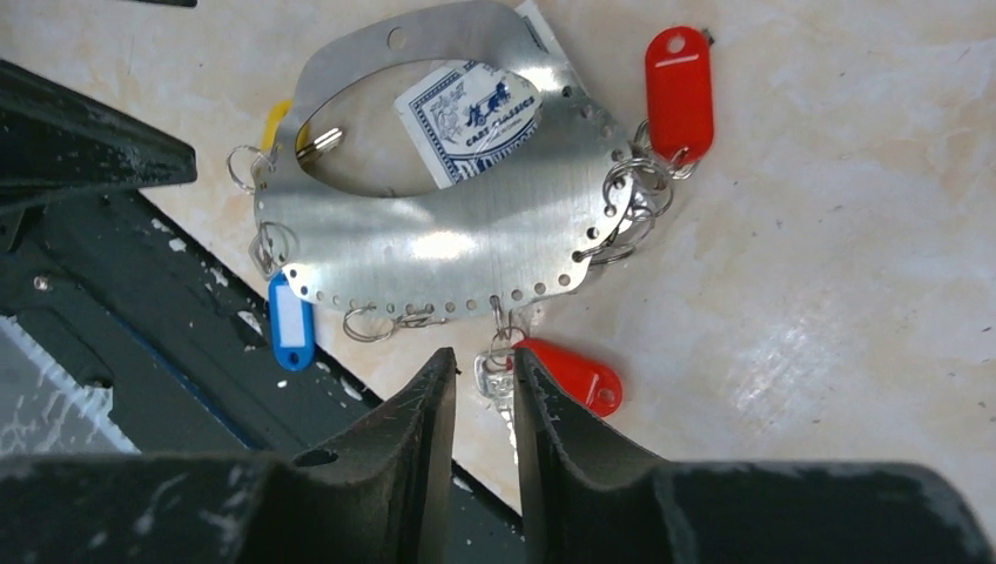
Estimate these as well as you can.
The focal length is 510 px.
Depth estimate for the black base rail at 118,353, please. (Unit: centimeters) Roughly 27.9 centimeters from the viewpoint.
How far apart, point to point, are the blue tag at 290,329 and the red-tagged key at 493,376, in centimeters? They're about 10.4 centimeters apart.
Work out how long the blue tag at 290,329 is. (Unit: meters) It's 0.042 meters long.
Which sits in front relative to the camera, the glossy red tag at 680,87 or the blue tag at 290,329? The nearer one is the glossy red tag.
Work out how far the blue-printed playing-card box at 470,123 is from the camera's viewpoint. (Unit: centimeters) Somewhere near 19.1 centimeters.
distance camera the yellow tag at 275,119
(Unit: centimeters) About 23.9 centimeters from the camera.
